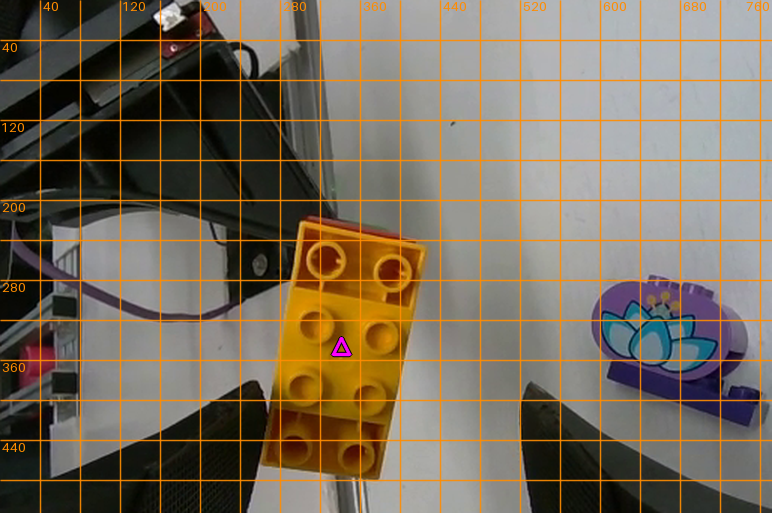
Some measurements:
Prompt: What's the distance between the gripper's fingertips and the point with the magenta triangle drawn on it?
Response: Estimated at 0.7 inches.

